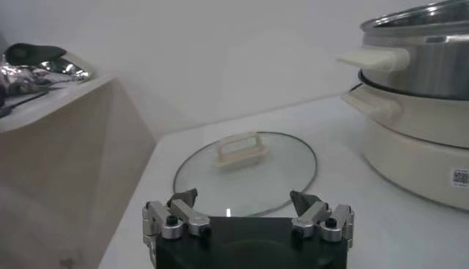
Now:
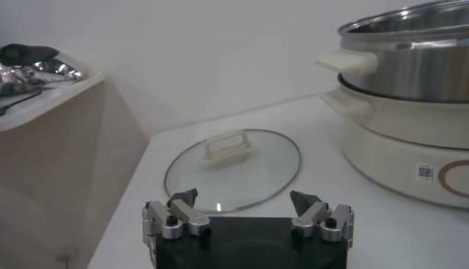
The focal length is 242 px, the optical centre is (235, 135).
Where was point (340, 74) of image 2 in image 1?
[361, 72]
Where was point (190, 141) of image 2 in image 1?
[199, 143]
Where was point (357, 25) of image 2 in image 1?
[379, 21]
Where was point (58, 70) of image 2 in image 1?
[65, 70]
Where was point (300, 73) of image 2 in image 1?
[312, 74]
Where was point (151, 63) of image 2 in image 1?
[159, 64]
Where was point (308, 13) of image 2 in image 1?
[322, 12]
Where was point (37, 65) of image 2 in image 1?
[44, 65]
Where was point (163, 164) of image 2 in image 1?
[172, 166]
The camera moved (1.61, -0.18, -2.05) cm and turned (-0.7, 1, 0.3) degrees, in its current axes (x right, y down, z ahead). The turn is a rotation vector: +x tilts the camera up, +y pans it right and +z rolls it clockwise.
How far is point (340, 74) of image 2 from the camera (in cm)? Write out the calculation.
Match in image 1: (361, 72)
Lens distortion: small
Corrected for the turn = (361, 72) rotated by (0.7, -1, -0.3) degrees = (356, 69)
Disparity in x = 356 - 340 = 16 px
Pixels from centre = 356 - 235 = 121 px
Depth = (focal length * move right - pixels from centre * move ahead) / disparity = (242 * 1.61 - 121 * (-2.05)) / 16 = (389.62 - (-248.05)) / 16 = 637.67 / 16 = 39.9 cm
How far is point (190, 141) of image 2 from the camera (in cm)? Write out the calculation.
Match in image 1: (199, 143)
Lens distortion: small
Corrected for the turn = (199, 143) rotated by (0.7, -1, -0.3) degrees = (195, 140)
Disparity in x = 195 - 190 = 5 px, too small to triangulate
Estimated depth ≈ 63.7 cm
